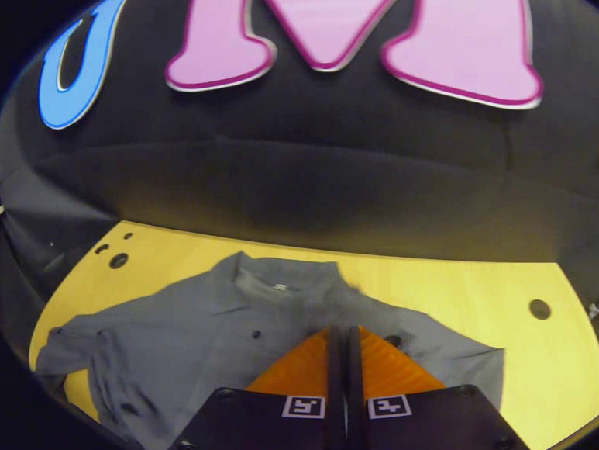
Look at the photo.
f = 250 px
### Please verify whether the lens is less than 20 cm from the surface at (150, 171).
nope

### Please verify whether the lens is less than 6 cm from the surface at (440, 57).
nope

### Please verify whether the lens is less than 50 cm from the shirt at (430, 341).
yep

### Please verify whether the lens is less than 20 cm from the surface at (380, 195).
nope

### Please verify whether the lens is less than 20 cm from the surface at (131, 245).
nope

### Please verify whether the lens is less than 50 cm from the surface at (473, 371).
yep

